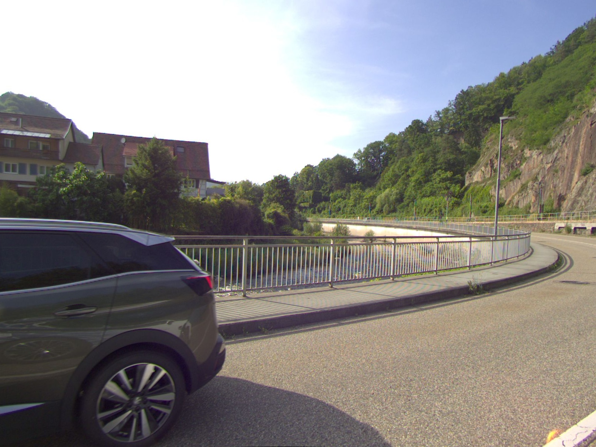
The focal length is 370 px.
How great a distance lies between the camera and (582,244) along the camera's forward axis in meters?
30.1

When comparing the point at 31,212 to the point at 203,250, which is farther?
the point at 31,212

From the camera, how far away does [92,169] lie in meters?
43.8

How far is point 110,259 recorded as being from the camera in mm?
2646

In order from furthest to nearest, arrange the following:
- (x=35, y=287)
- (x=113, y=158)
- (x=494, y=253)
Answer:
(x=113, y=158)
(x=494, y=253)
(x=35, y=287)

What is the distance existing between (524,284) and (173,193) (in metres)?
38.7

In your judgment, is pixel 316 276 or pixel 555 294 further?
pixel 555 294

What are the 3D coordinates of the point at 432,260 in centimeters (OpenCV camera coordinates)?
(435, 116, 1204)

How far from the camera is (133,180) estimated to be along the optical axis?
4059 cm

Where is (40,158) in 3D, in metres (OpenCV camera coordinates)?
(-29.57, -7.21, 41.11)

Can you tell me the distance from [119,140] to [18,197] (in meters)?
24.6

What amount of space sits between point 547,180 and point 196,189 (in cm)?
6741

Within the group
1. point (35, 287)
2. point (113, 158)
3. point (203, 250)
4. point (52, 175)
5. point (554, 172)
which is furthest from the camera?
point (554, 172)

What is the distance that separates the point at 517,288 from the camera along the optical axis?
414 inches

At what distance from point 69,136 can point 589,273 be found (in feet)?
175

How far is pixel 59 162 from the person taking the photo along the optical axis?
42.6 meters

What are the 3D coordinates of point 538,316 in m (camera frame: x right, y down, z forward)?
(4.54, 1.68, 7.10)

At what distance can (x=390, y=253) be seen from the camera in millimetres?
10437

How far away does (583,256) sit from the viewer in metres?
21.5

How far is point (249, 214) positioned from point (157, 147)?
14.9 m

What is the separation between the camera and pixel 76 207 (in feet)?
142

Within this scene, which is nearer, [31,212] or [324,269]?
[324,269]

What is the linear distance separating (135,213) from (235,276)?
134ft
